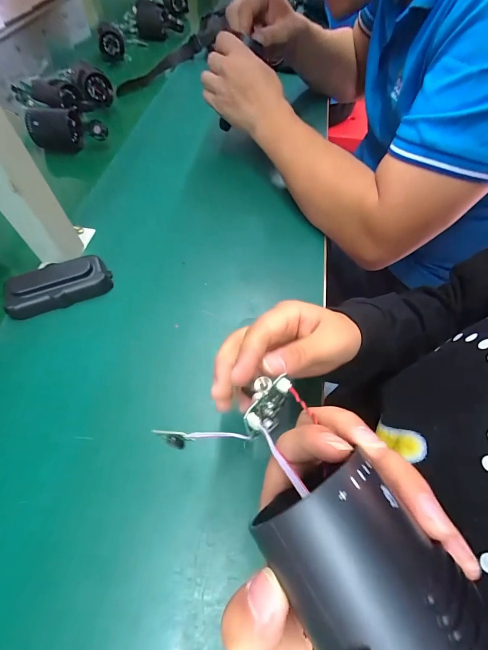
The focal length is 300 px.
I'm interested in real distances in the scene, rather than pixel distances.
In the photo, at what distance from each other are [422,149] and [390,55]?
7.99 inches

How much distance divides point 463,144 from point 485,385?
0.230 meters

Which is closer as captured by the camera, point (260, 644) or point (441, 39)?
point (260, 644)

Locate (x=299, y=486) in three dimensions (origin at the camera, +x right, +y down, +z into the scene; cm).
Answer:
(2.4, 7.0, 12.8)

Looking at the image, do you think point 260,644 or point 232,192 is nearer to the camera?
point 260,644

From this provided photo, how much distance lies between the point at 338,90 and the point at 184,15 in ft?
1.705

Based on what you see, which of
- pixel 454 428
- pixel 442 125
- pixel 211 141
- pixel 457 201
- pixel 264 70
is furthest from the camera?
pixel 211 141

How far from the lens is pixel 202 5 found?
37.86 inches

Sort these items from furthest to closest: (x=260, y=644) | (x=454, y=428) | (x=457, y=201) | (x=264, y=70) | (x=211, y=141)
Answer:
(x=211, y=141) → (x=264, y=70) → (x=457, y=201) → (x=454, y=428) → (x=260, y=644)

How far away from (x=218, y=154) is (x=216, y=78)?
0.094 meters

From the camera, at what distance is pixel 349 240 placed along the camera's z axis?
368 mm

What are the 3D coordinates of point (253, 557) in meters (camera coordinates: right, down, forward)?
(0.007, 0.174, 0.222)

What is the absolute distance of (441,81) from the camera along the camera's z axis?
274 millimetres

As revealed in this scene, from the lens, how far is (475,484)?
0.173m

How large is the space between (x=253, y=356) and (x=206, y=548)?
6.48 inches

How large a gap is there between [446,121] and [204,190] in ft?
1.117

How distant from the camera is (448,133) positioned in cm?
27.4

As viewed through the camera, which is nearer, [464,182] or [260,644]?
[260,644]

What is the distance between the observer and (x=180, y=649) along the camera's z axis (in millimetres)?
198

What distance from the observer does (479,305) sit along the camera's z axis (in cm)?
26.0

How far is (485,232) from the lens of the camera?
1.439 ft

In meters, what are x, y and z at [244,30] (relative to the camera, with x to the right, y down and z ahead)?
(0.001, -0.408, 0.410)

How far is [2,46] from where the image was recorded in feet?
2.408
